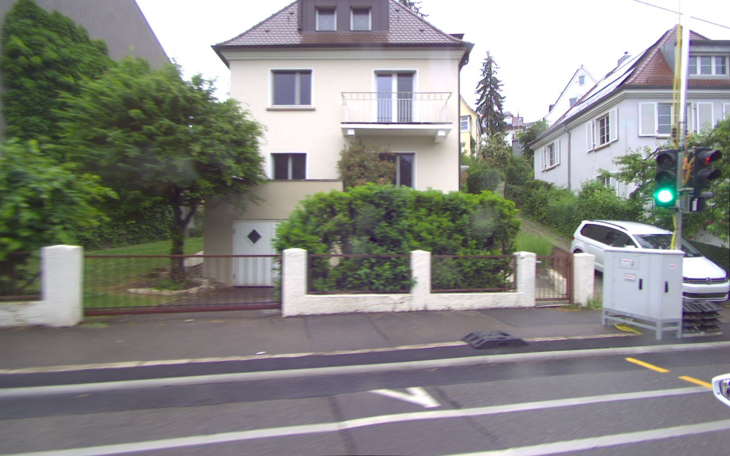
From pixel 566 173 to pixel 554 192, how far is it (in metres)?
4.68

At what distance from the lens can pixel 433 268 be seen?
24.9 ft

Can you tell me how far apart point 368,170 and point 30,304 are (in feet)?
31.0

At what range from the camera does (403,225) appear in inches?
298

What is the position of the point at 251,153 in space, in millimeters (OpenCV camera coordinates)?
(-2887, -1846, 9332)

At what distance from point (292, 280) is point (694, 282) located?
946 cm

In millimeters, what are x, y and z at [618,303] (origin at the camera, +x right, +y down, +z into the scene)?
(4229, 1181, 6306)

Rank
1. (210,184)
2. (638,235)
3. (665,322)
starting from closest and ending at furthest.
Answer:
(665,322)
(210,184)
(638,235)

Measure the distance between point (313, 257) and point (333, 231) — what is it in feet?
3.83

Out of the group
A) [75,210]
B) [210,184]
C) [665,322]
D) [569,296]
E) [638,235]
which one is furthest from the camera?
[638,235]

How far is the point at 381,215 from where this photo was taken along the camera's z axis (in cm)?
760

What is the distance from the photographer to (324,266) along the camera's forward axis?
23.4 feet

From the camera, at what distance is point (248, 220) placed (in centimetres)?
1198

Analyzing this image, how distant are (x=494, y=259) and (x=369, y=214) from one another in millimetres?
2869

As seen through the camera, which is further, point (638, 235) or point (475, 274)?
point (638, 235)

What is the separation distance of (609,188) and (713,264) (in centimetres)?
758

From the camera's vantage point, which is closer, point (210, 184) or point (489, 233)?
point (489, 233)

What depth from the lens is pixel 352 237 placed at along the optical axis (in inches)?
287

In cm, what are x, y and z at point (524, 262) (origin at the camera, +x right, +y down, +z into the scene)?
(323, 63, 775)

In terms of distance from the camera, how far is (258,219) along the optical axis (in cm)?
1198

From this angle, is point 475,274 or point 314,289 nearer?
point 314,289

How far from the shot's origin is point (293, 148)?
13.9 meters

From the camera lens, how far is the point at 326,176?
1188cm
